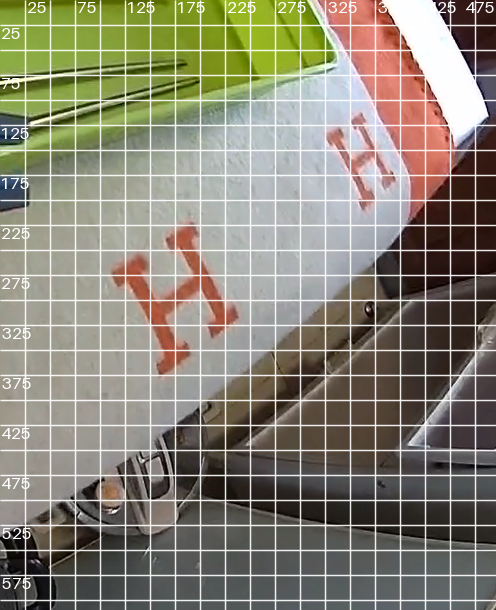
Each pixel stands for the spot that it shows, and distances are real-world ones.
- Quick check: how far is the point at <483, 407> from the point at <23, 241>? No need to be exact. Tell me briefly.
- About 62 cm apart.
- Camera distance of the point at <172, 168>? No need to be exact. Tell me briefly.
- About 23 cm from the camera.
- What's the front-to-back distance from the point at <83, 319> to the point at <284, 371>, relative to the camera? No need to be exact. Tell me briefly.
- It's 88 cm deeper.
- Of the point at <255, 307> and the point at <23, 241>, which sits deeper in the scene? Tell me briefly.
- The farther one is the point at <255, 307>.
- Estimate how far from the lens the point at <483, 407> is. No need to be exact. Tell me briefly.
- Estimated at 65 cm.
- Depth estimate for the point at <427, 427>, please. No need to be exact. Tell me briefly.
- About 66 cm.
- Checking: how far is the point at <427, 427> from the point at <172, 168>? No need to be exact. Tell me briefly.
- ~54 cm
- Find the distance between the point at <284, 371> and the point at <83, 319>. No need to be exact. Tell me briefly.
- Best guess: 90 cm.
